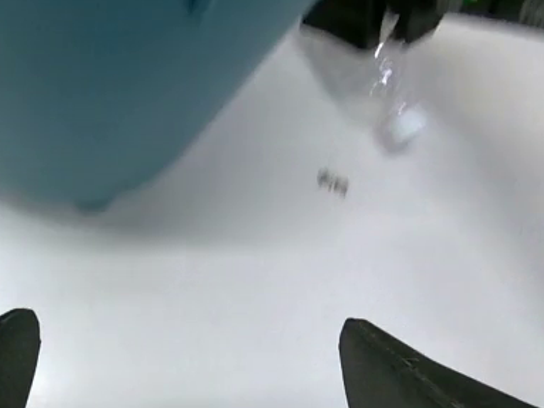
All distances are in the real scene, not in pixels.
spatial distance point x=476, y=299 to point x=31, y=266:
377 millimetres
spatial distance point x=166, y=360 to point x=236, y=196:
141 millimetres
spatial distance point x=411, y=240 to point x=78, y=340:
297 millimetres
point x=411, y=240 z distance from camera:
503 millimetres
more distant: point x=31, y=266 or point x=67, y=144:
Point x=31, y=266
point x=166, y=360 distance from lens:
370 millimetres
